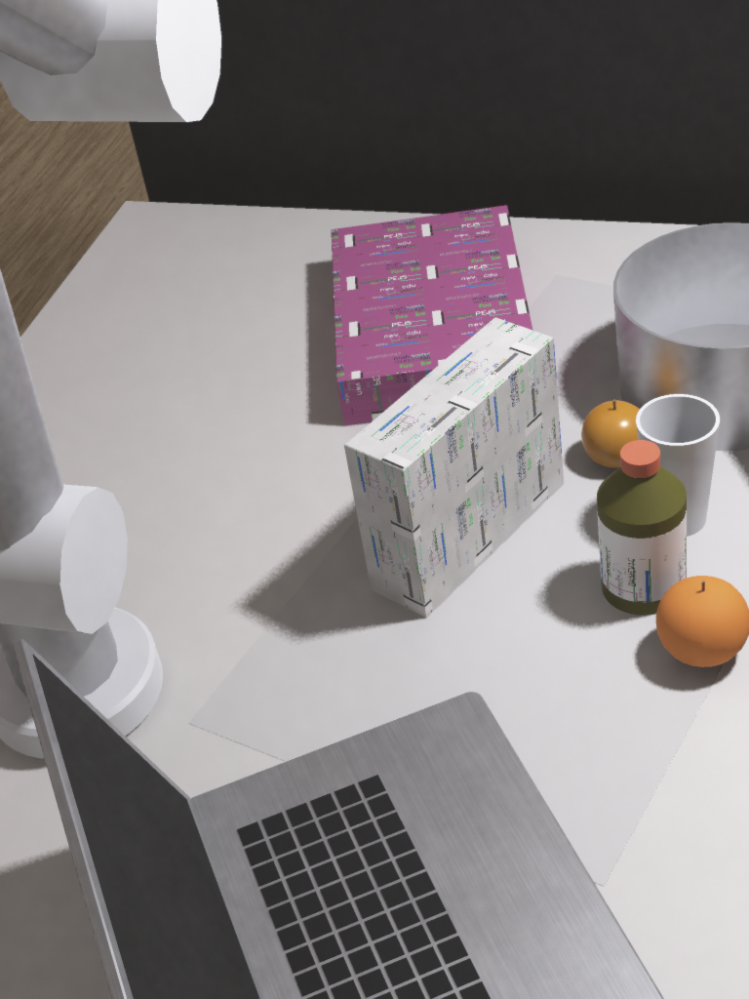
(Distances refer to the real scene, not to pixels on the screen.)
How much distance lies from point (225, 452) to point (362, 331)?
0.586ft

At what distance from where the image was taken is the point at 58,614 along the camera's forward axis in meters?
1.116

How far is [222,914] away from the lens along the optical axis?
1.049 metres

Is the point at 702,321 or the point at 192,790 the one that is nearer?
the point at 192,790

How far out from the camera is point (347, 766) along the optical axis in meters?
1.159

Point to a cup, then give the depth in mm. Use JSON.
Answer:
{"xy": [688, 457], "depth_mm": 1245}

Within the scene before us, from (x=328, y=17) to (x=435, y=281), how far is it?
372mm

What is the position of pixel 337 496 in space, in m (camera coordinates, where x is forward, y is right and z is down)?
(1.414, -0.033, -0.003)

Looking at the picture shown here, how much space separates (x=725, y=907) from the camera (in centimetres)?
104.0

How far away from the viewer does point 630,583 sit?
4.041ft

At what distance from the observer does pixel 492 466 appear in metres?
1.278

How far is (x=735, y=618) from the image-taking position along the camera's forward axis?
1163 mm

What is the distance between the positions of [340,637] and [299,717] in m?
0.089

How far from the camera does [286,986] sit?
1025 millimetres

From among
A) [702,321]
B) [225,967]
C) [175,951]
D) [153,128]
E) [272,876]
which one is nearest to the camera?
[175,951]

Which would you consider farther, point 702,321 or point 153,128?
point 153,128

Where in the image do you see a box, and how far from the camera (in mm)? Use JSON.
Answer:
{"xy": [416, 299], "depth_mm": 1540}

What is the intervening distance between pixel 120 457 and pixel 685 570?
1.857 feet

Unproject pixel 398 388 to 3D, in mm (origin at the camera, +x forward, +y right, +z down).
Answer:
(1463, 23, -104)
